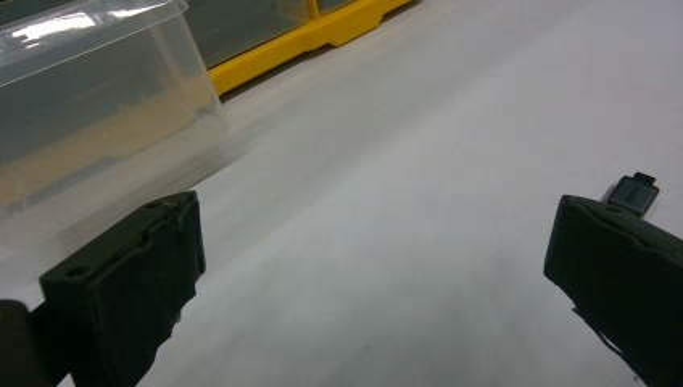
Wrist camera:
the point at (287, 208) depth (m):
0.181
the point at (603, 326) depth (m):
0.075
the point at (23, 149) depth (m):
0.146
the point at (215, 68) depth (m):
0.253
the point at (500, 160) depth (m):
0.183
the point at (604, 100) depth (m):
0.204
